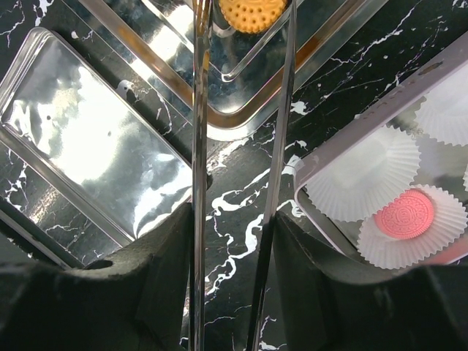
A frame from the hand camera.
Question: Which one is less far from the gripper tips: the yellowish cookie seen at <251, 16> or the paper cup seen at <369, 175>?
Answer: paper cup

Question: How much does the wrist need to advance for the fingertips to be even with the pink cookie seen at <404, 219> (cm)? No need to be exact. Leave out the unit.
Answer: 4

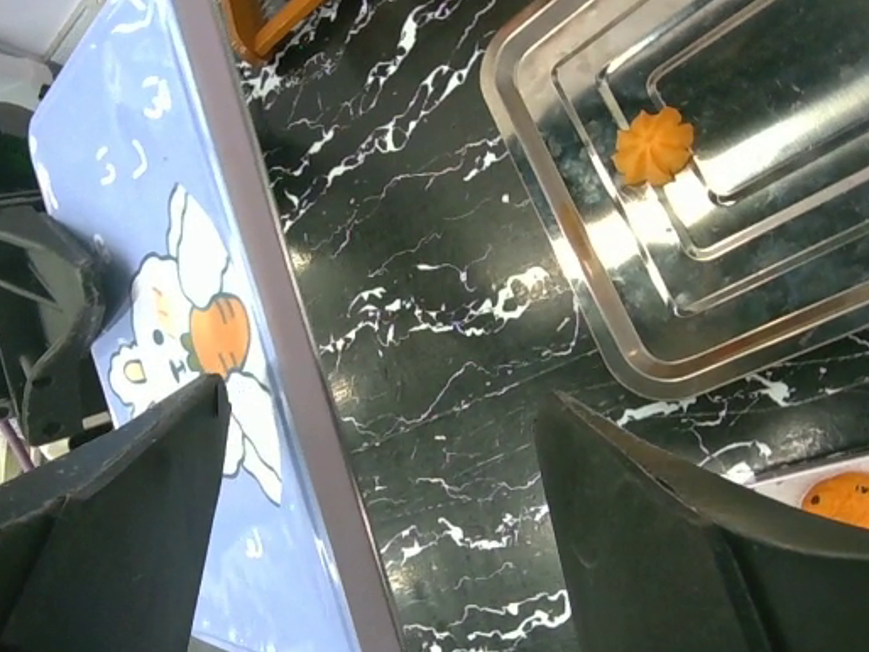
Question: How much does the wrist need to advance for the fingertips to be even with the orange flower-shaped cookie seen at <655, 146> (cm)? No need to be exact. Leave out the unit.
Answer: 22

